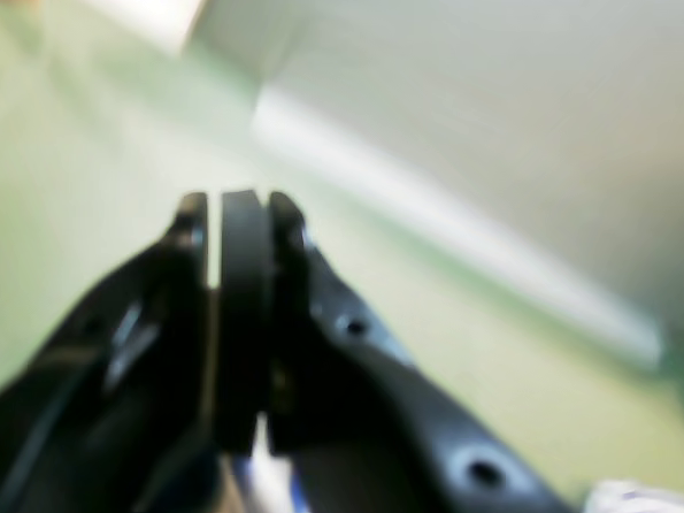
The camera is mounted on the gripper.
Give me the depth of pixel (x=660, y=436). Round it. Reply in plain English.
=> The estimated depth of pixel (x=660, y=436) from the camera is 69 cm.
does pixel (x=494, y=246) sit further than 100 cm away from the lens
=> No.
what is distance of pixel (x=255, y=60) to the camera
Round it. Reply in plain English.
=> Relative to the camera, pixel (x=255, y=60) sits at a depth of 65 cm.
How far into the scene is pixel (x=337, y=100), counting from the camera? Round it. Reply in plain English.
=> The camera sees pixel (x=337, y=100) at a depth of 67 cm.
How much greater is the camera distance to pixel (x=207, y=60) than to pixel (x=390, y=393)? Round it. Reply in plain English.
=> The front-to-back separation from pixel (x=390, y=393) back to pixel (x=207, y=60) is 59 cm.
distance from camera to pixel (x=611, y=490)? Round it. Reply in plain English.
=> The camera is separated from pixel (x=611, y=490) by 60 cm.
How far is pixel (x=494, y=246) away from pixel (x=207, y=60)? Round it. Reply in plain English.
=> Pixel (x=494, y=246) and pixel (x=207, y=60) sit about 38 cm from each other.
